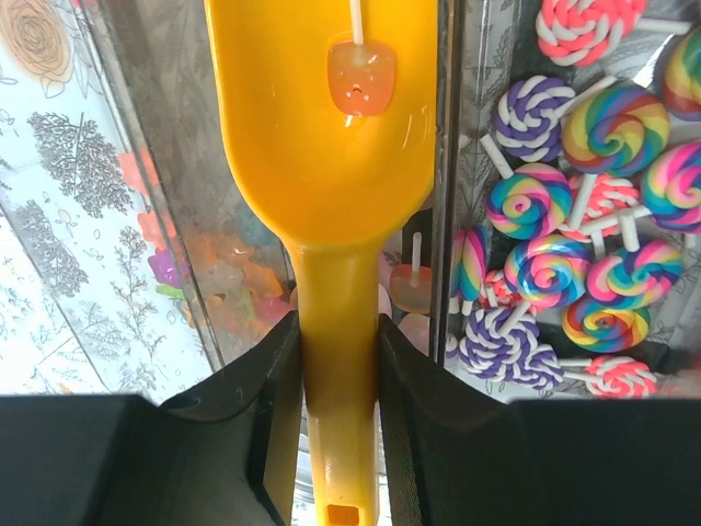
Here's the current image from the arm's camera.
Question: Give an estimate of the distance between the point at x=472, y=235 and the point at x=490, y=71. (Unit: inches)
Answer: 2.1 in.

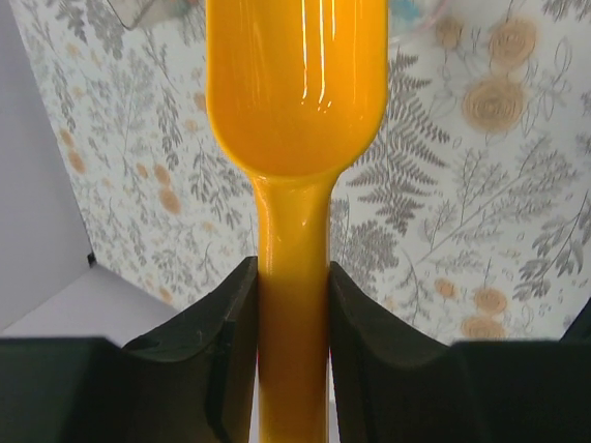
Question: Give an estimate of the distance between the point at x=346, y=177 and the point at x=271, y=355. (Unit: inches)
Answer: 10.5 in.

